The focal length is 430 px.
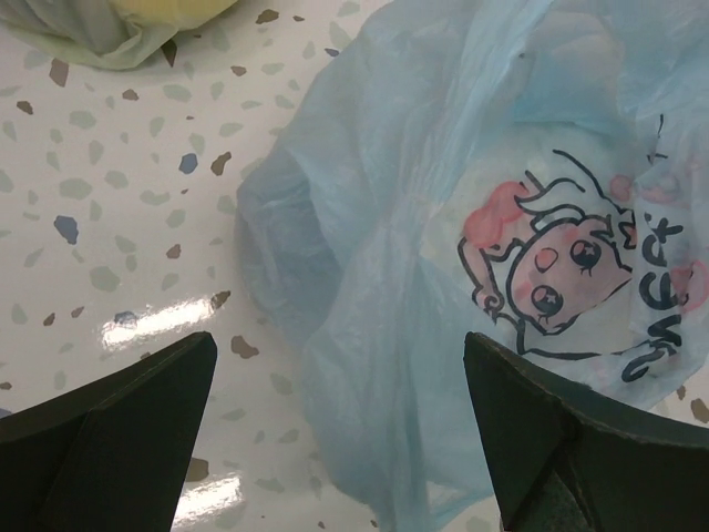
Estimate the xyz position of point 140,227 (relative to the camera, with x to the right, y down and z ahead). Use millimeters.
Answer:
(-149, -28, 288)

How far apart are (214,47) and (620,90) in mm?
293

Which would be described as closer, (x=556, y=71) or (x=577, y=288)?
(x=577, y=288)

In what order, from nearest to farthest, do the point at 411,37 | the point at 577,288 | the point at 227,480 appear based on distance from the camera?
the point at 411,37 < the point at 227,480 < the point at 577,288

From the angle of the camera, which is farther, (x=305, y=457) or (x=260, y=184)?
(x=305, y=457)

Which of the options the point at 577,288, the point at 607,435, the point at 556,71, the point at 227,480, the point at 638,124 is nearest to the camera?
the point at 607,435

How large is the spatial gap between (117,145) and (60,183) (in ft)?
0.15

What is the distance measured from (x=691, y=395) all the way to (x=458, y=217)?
225mm

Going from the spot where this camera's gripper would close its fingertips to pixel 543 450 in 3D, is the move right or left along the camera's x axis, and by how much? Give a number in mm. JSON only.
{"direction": "right", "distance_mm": 45}

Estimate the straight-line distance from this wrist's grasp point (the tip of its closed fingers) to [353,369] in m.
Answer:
0.01

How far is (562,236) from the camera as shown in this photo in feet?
1.09

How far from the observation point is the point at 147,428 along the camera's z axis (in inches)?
3.93

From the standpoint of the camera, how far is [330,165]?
0.604 ft

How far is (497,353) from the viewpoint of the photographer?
118 mm

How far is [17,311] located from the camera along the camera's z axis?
0.27m

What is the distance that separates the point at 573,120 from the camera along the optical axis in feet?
1.17

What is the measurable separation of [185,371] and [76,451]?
0.156ft

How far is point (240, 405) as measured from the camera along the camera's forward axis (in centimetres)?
27.7

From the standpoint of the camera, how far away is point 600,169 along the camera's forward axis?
0.35m

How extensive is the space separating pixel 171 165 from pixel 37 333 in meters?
0.14

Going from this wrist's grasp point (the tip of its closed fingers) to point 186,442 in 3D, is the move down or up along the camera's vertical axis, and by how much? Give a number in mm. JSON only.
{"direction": "down", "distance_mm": 25}

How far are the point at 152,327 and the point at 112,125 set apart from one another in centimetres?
14.4

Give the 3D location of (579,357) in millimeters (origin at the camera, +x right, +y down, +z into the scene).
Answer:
(161, 65, 316)

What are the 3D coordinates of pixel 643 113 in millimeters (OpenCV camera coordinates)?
(187, -104, 284)

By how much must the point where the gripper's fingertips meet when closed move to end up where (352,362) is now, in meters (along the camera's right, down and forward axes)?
(0.005, 0.008, 0.002)

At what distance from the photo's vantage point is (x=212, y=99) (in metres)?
0.31

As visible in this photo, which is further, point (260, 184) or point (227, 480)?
point (227, 480)
